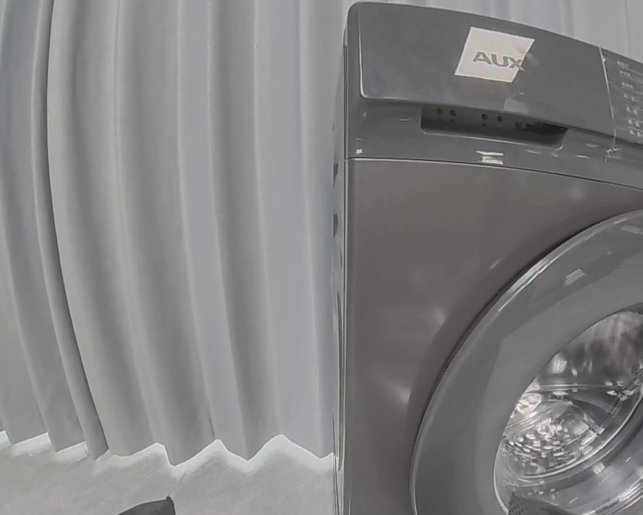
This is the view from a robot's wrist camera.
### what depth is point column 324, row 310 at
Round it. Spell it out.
eighty centimetres

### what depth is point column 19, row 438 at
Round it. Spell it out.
eighty-four centimetres

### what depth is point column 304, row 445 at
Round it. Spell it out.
eighty-seven centimetres

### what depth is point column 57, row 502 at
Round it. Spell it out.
sixty-six centimetres

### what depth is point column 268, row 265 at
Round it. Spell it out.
eighty-one centimetres

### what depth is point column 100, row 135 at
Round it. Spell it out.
seventy-five centimetres

